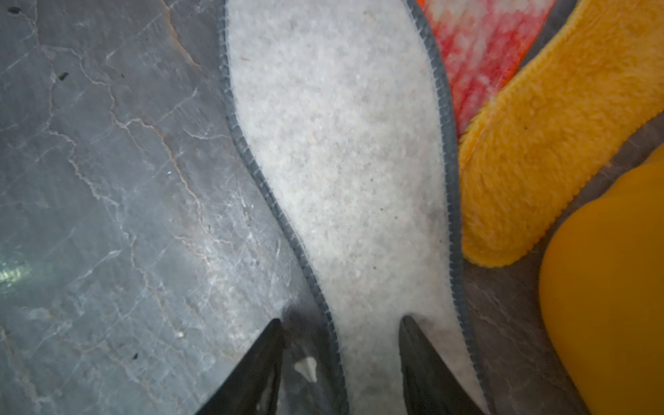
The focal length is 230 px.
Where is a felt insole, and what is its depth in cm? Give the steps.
Position in the image: (337, 84)
Endpoints: (275, 214), (457, 192)
Size in pixels = √((457 − 275)² + (214 − 192)²) = 183 px
Real size ≈ 7.6 cm
Depth = focal length × real size / size in pixels = 230 × 7.6 / 183 = 9.6 cm
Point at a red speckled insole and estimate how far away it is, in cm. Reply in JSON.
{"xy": [485, 32], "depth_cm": 10.6}
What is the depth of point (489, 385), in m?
0.10
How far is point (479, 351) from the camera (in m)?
0.10
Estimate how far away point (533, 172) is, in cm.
10.0
